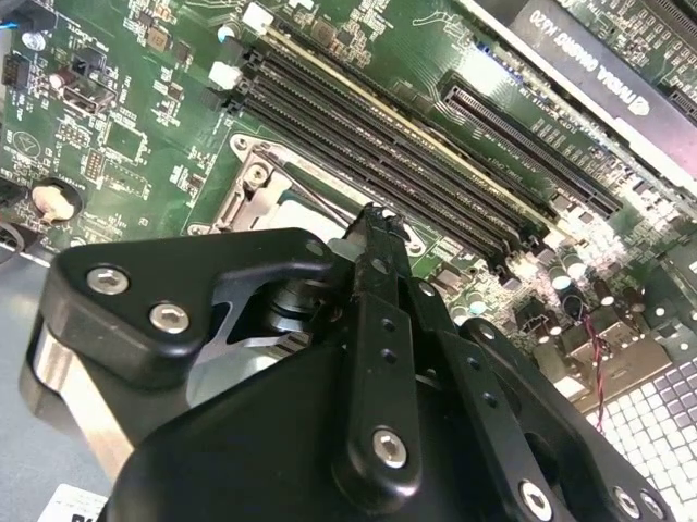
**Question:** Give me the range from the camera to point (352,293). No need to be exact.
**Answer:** 108 millimeters.

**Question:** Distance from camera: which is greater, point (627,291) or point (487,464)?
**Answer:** Point (627,291).

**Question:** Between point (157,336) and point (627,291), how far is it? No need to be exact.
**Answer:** 221 millimeters.

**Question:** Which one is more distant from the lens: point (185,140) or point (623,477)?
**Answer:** Point (185,140).

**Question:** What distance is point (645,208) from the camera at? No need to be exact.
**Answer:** 186 millimeters.

